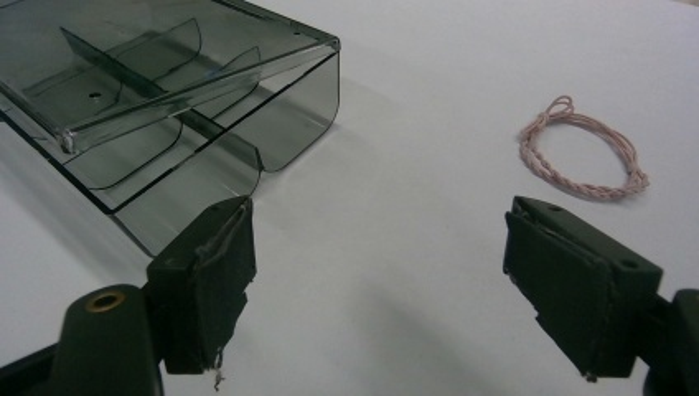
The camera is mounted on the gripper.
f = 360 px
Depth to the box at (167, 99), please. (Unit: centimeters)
18.6 cm
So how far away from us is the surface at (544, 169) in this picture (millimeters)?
181 mm
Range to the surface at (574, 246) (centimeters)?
7.2 cm
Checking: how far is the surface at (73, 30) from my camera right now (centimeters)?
23.0 cm
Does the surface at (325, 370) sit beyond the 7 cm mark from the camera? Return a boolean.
true
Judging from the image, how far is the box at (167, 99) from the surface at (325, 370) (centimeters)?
15.3 cm
